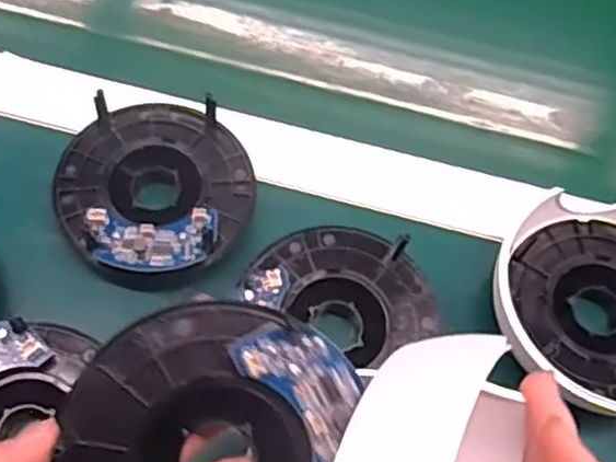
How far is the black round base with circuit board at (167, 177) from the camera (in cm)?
38.4
